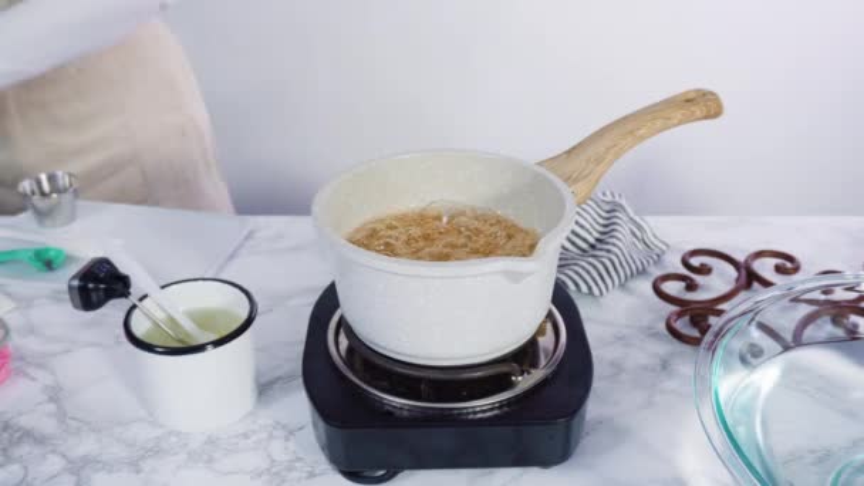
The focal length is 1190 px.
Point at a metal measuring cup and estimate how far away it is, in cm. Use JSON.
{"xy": [51, 198], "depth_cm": 106.9}
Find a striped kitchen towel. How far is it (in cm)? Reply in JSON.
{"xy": [607, 246], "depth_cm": 100.3}
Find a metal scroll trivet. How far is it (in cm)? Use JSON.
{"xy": [743, 283], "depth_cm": 96.7}
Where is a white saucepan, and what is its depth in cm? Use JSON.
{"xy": [472, 286], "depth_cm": 73.8}
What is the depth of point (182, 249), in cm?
106.2
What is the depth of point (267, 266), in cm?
103.9
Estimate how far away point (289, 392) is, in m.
0.88
